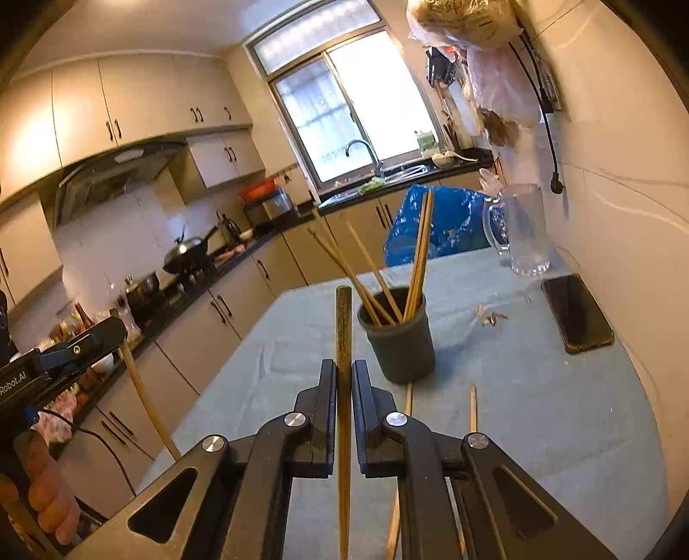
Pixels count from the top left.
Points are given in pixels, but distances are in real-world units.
The spot at pixel (117, 288) from the spot at pixel (550, 249), distance? Use a full sentence. -> The distance separating the spot at pixel (117, 288) and the spot at pixel (550, 249) is roughly 1.48m.
I'd like the distance from the camera to the spot at pixel (410, 291). Use a full sentence. -> In this image, the depth of the spot at pixel (410, 291) is roughly 0.30m.
How far is it from the spot at pixel (424, 390) over to the spot at pixel (329, 101)? Use a full sentence. -> Measured point to point, the spot at pixel (424, 390) and the spot at pixel (329, 101) are 2.27m apart.
which one is more distant the spot at pixel (117, 288) or the spot at pixel (550, 249)
Use a full sentence. -> Depth comparison of the spot at pixel (117, 288) and the spot at pixel (550, 249): the farther is the spot at pixel (117, 288).
Let me know the depth of the spot at pixel (342, 343). Use a full sentence. -> Along the camera's viewing axis, the spot at pixel (342, 343) is 0.12m out.
What's the straight distance from the spot at pixel (342, 343) over to the spot at pixel (310, 211)? Use a full sentence. -> The 3D distance between the spot at pixel (342, 343) and the spot at pixel (310, 211) comes to 1.70m.
camera to the spot at pixel (310, 211) distance pls
Use a full sentence. -> The camera is separated from the spot at pixel (310, 211) by 1.70m.
